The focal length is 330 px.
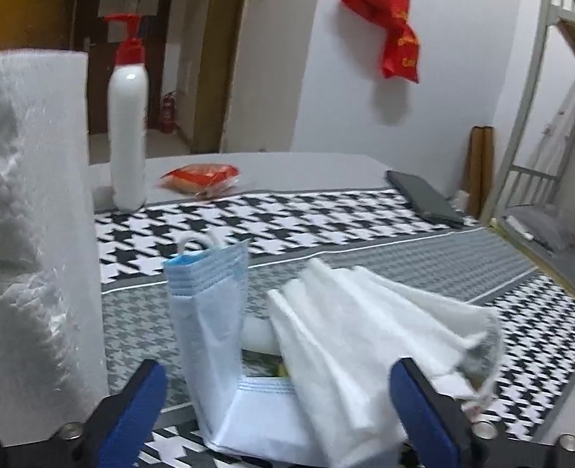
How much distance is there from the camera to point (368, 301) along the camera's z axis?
6.11 inches

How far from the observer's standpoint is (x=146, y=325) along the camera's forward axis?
192 mm

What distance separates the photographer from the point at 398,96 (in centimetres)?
152.4

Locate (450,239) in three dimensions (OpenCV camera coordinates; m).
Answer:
(0.205, 0.003, 0.383)

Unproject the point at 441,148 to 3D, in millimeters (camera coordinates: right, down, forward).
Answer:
(946, -550, 1866)

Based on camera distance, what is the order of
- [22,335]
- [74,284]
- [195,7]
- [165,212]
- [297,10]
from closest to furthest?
[22,335] < [74,284] < [165,212] < [297,10] < [195,7]

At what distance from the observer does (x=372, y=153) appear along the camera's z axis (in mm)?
1643

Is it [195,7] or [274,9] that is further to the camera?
[195,7]

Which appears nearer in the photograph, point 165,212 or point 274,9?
point 165,212

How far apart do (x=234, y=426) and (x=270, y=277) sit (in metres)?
0.137

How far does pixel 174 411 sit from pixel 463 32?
2.134 metres

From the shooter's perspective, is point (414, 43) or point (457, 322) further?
point (414, 43)

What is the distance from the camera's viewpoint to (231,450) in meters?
0.125

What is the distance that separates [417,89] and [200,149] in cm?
188.8

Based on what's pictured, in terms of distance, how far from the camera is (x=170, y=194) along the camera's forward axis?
35.9 centimetres

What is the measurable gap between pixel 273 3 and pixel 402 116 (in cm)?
88.5

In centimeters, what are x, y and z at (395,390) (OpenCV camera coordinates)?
(3.7, 5.1, 9.9)

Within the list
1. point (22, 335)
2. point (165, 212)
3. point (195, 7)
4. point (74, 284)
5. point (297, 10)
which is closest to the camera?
point (22, 335)

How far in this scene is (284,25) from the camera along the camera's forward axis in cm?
134.4

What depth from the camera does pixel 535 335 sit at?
24.5 cm

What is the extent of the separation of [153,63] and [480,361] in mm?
3873

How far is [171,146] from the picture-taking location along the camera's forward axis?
9.765ft

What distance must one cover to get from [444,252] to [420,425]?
1.006ft
